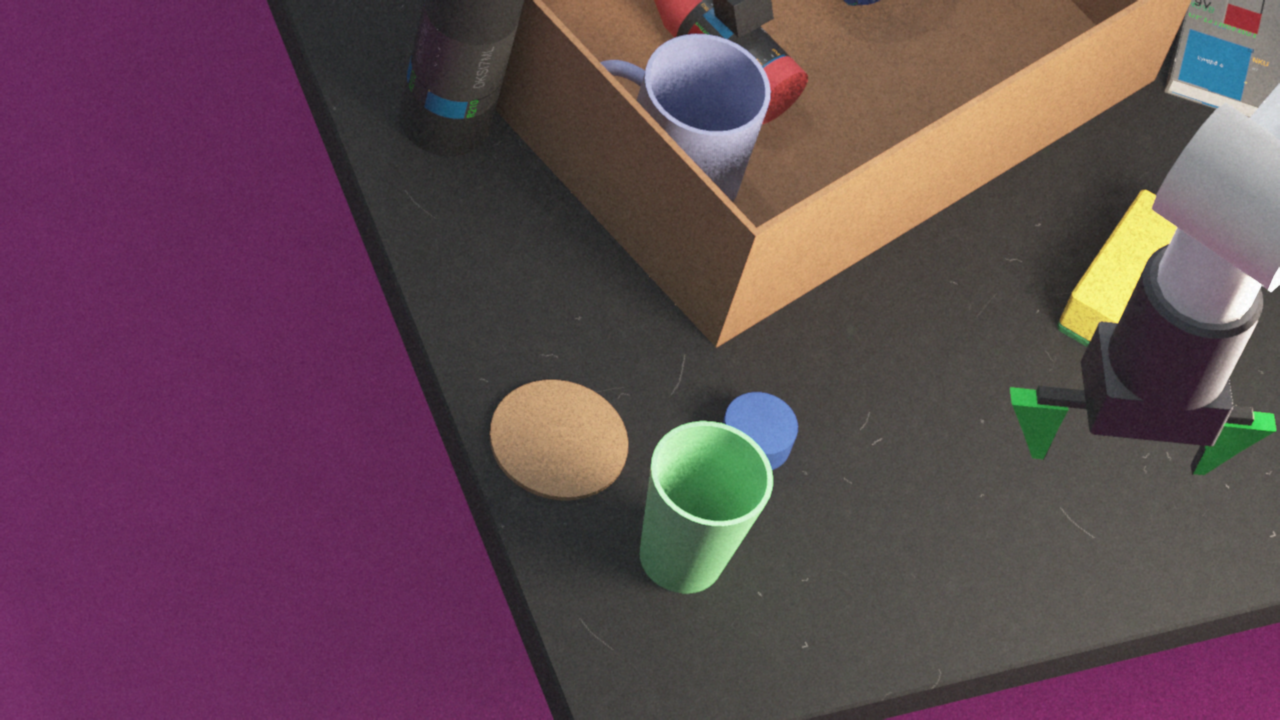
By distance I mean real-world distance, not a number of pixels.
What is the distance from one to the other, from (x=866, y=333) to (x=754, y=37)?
0.696ft

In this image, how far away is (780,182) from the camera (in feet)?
9.122

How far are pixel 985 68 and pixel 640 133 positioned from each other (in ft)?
1.056

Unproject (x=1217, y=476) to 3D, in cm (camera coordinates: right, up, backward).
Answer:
(36.5, -7.4, -271.7)

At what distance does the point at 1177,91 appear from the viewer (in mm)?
2889

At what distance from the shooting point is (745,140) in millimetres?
2691

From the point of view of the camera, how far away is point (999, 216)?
280.2cm

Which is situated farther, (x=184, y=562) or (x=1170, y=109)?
(x=184, y=562)

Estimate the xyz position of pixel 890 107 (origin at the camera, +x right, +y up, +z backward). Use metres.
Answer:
(0.165, 0.167, -2.833)

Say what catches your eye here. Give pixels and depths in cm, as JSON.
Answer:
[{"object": "cylinder", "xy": [764, 424], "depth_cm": 264.8}]

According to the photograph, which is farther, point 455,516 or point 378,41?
point 455,516

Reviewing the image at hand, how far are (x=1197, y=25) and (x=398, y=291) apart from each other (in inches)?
23.80

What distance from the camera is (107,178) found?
348.0 centimetres

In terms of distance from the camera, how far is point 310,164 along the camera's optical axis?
352.7cm

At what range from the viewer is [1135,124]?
286.9 cm

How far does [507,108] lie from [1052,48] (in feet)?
1.272

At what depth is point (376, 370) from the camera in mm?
3424

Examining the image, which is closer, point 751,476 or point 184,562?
point 751,476
